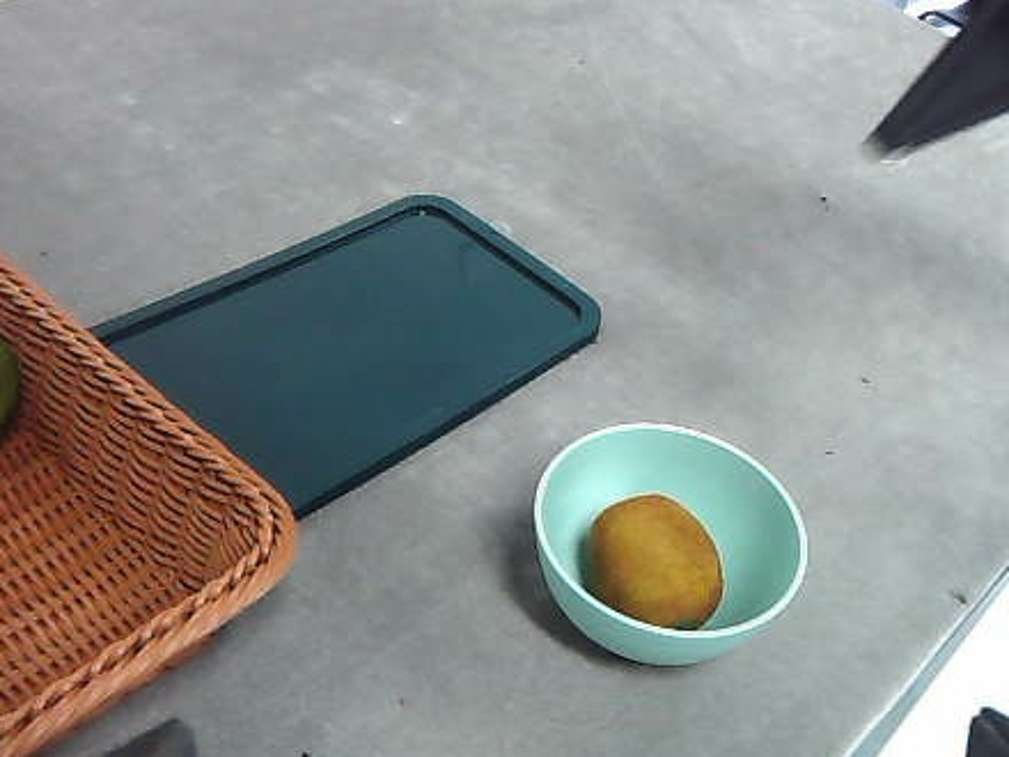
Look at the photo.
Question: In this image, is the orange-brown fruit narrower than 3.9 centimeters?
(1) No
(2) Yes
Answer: (1)

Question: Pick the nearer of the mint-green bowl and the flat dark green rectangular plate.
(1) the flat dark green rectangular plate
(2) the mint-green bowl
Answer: (2)

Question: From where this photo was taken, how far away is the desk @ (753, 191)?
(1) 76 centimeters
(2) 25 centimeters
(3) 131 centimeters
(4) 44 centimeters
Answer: (1)

